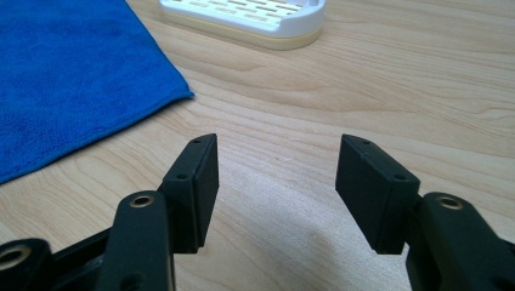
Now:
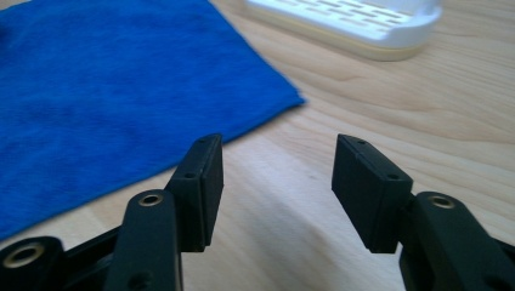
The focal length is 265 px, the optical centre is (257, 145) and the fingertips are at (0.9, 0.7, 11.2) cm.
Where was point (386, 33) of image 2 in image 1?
[279, 24]
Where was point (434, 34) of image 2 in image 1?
[331, 23]
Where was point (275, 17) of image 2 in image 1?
[188, 19]
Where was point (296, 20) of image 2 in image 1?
[206, 19]
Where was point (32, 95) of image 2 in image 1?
out of view
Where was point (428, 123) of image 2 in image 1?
[315, 99]
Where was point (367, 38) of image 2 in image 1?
[265, 30]
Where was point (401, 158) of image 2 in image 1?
[287, 132]
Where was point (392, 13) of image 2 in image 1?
[291, 7]
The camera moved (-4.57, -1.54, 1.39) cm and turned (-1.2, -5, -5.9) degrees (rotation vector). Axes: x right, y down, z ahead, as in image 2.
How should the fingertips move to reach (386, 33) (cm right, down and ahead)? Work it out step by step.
Match in image 1: (279, 24)
Lens distortion: small
With the camera's turn undone = (279, 24) rotated by (1.2, 5, 5.9) degrees = (316, 20)
Disparity in x = 316 − 386 = -70 px
Pixels from centre = 316 − 257 = 59 px
Depth = (focal length × move right − pixels from centre × move ahead) / disparity = (265 × (-4.57) − 59 × 1.39) / (-70) = (-1211.05 − 82.01) / (-70) = -1293.06 / (-70) = 18.5 cm
Right of the camera ≈ 9.1 cm
Down from the camera ≈ -7.9 cm
Offset = (right, down, depth) − fingertips = (9.1, -7.9, 18.5) − (0.9, 0.7, 11.2) = (8.2, -8.6, 7.3) cm
Between the fingers? no
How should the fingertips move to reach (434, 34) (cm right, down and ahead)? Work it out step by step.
Match in image 1: (331, 23)
Lens distortion: small
With the camera's turn undone = (331, 23) rotated by (1.2, 5, 5.9) degrees = (371, 22)
Disparity in x = 371 − 434 = -63 px
Pixels from centre = 371 − 257 = 114 px
Depth = (focal length × move right − pixels from centre × move ahead) / disparity = (265 × (-4.57) − 114 × 1.39) / (-63) = (-1211.05 − 158.46) / (-63) = -1369.51 / (-63) = 21.7 cm
Right of the camera ≈ 14.7 cm
Down from the camera ≈ -9.2 cm
Offset = (right, down, depth) − fingertips = (14.7, -9.2, 21.7) − (0.9, 0.7, 11.2) = (13.8, -9.9, 10.5) cm
Between the fingers? no
